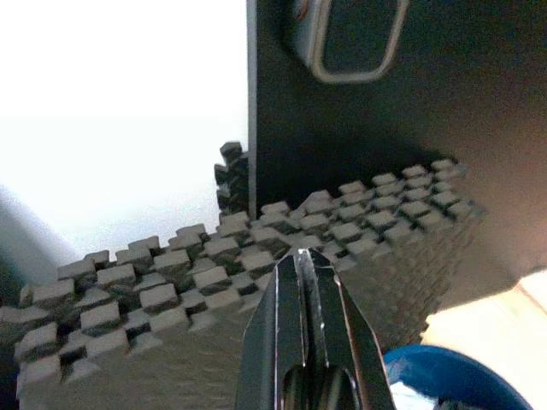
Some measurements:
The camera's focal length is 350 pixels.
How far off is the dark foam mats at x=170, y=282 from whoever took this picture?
34.0 cm

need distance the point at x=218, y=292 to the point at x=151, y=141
23.6 cm

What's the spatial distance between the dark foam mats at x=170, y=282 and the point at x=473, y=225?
38.4 cm

